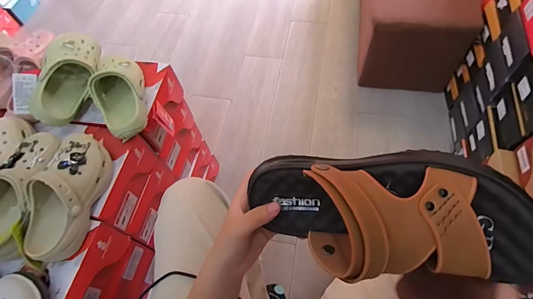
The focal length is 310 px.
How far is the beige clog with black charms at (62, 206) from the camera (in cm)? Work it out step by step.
Endpoints: (91, 135), (34, 259)
True size ≈ 26.1 cm
Apparent size = √((91 − 34)² + (259 − 135)²) = 136 px
Depth = focal length × true size / apparent size = 310 × 26.1 / 136 = 59.5 cm
